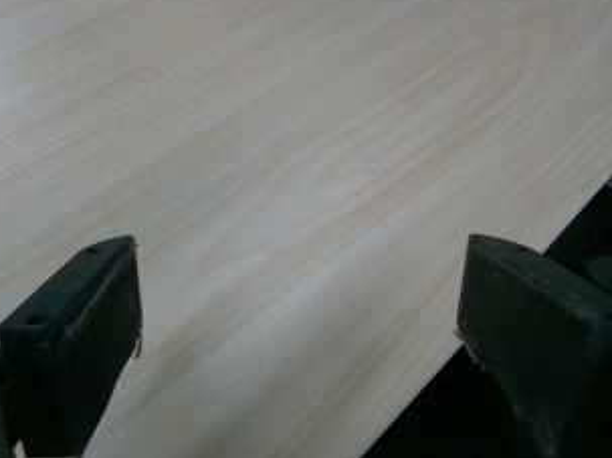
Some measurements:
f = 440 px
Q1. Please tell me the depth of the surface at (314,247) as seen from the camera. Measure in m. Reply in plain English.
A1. Approximately 0.140 m.

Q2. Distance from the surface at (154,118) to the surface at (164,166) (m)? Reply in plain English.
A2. Straight line: 0.023 m.

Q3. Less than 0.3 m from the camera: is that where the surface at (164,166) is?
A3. yes

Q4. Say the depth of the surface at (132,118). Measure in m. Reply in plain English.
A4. 0.155 m from the camera.

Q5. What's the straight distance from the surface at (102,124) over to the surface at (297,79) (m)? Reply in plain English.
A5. I'd say 0.077 m.

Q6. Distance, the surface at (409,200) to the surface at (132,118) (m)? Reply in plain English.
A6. ~0.103 m

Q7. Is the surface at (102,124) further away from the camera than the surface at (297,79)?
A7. no

